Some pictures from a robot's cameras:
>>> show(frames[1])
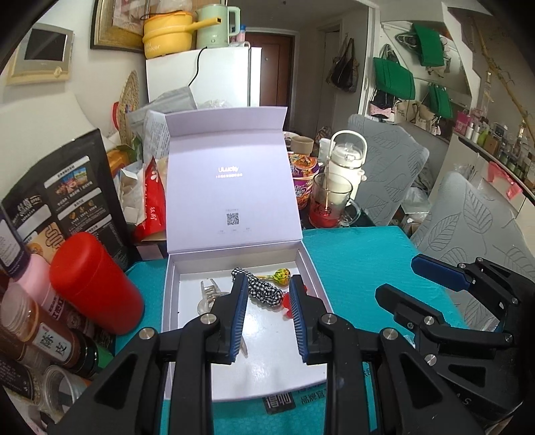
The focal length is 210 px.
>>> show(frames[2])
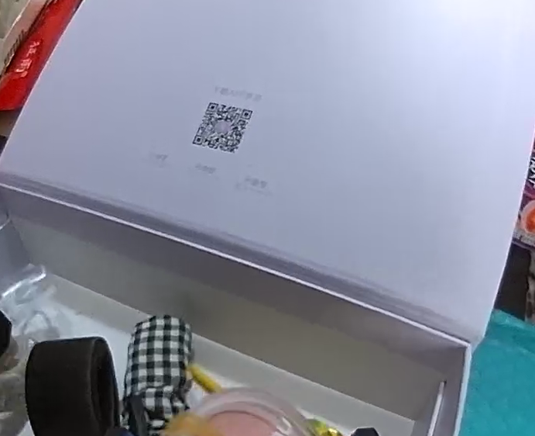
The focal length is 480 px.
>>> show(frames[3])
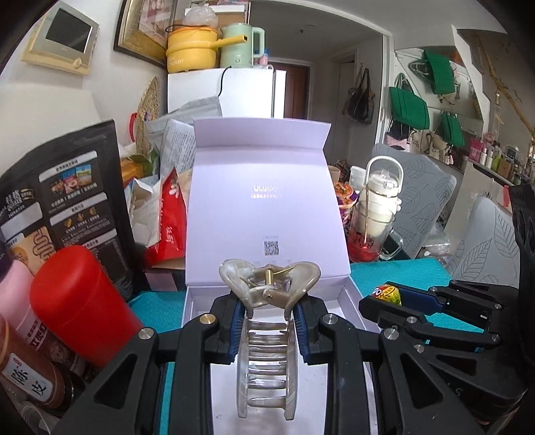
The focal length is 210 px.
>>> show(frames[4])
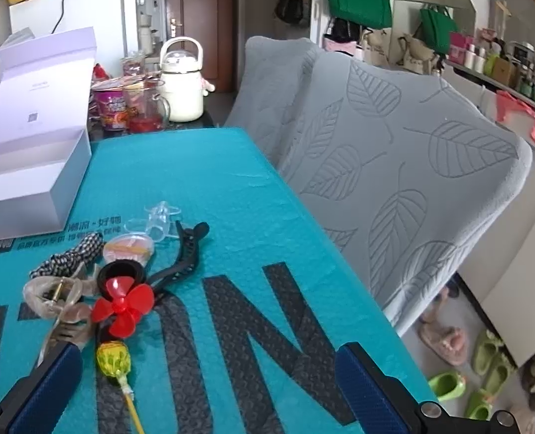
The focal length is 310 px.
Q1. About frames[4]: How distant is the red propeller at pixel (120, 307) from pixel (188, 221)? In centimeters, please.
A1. 15.4

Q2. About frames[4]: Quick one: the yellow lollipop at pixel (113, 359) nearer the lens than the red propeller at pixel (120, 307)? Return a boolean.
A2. true

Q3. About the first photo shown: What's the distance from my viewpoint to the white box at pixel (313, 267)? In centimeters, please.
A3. 30.1

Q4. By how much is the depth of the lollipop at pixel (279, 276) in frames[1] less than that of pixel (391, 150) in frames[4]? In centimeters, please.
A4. 11.7

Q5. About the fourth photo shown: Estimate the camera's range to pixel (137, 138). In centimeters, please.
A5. 52.7

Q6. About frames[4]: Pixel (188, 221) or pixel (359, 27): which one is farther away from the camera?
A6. pixel (359, 27)

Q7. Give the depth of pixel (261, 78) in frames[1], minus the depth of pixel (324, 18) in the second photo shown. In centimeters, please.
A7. 276.8

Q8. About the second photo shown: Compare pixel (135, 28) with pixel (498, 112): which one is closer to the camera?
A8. pixel (498, 112)

